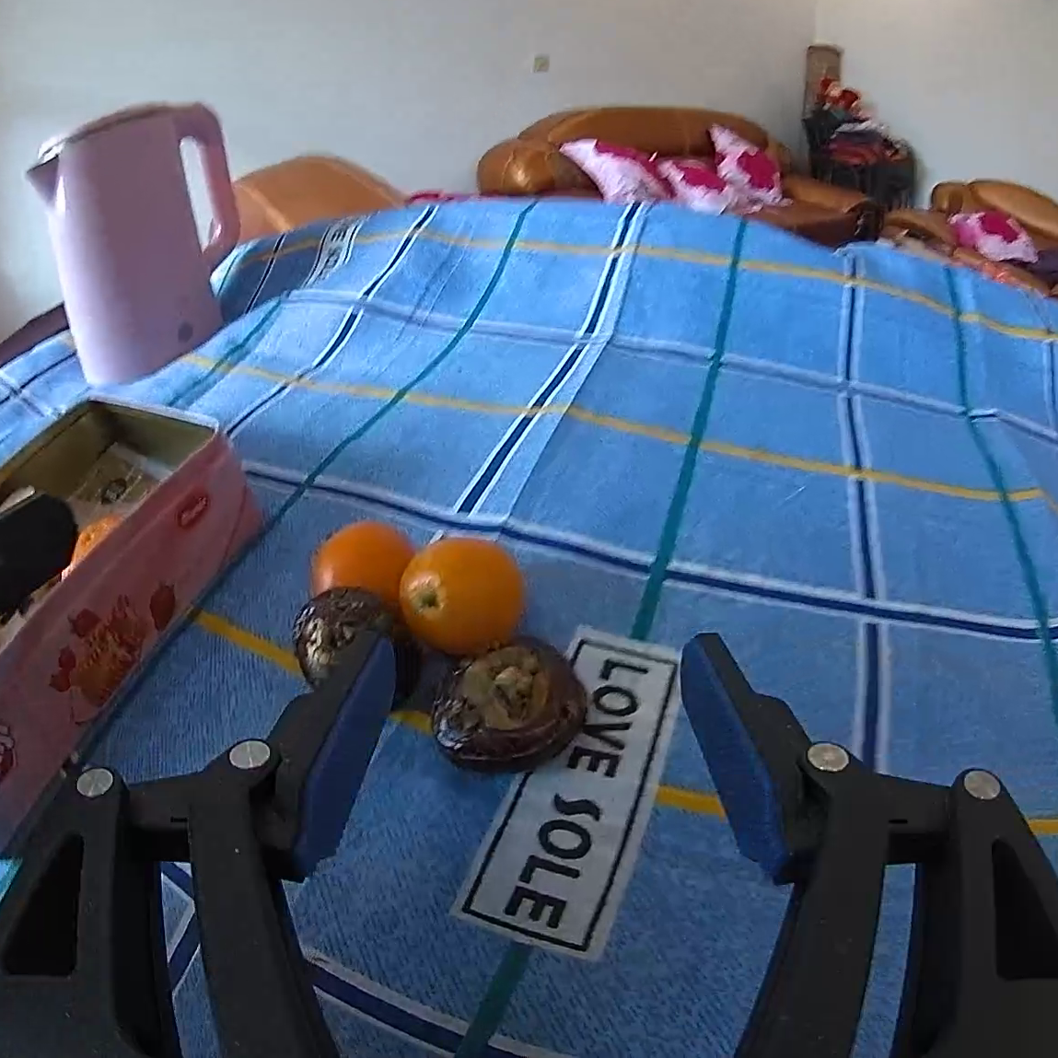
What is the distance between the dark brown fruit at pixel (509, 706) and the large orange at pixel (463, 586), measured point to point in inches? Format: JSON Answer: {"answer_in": 1.4}
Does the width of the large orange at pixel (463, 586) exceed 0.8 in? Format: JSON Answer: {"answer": true}
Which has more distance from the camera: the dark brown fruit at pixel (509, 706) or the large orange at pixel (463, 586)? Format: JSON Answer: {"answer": "large orange"}
